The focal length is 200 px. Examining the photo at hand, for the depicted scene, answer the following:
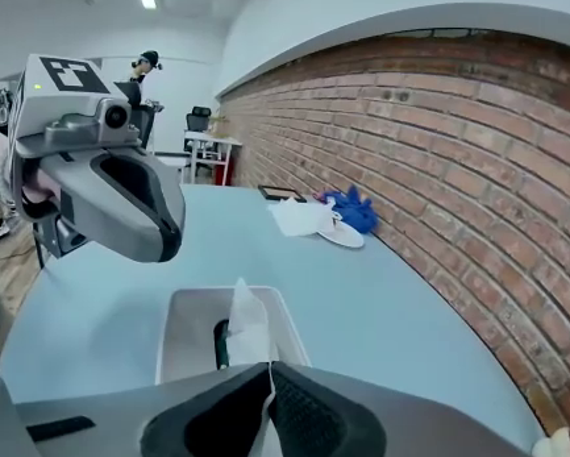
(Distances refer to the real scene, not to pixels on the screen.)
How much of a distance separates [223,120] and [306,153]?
5.338ft

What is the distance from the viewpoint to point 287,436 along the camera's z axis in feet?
0.21

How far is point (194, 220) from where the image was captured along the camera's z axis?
0.43 m

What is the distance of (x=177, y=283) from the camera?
10.26 inches

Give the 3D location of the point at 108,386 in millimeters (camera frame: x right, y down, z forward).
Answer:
(-174, 147, 113)

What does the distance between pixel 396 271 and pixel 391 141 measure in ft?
1.37

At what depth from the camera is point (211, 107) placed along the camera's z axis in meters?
3.54

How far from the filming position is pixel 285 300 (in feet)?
0.94

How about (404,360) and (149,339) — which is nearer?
(149,339)

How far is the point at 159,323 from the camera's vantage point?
0.652 ft

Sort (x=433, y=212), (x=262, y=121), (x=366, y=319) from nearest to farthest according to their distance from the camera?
(x=366, y=319) < (x=433, y=212) < (x=262, y=121)

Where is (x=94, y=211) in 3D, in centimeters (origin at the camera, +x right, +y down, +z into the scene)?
(-10.5, -1.4, 8.5)

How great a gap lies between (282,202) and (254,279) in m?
0.35

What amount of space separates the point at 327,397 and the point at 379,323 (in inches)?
11.42

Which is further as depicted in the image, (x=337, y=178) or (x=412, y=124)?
(x=337, y=178)

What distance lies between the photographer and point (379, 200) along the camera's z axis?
25.07 inches

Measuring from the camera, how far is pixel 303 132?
3.507ft

